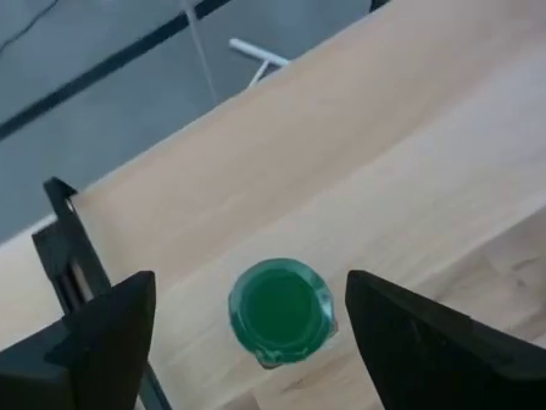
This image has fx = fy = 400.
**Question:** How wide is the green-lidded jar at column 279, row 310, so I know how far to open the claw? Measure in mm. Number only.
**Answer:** 44

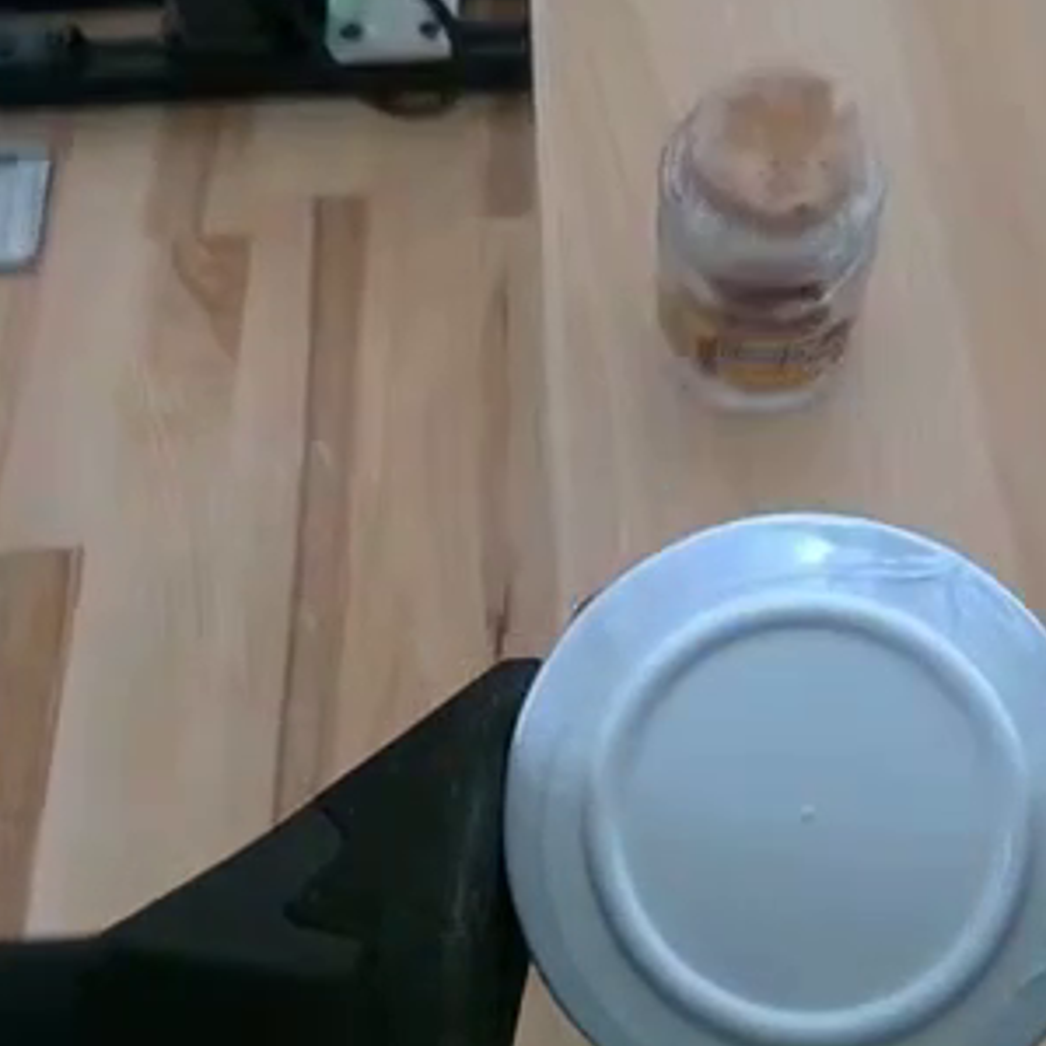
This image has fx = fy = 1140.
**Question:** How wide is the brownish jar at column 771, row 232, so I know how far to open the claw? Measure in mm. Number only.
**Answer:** 37

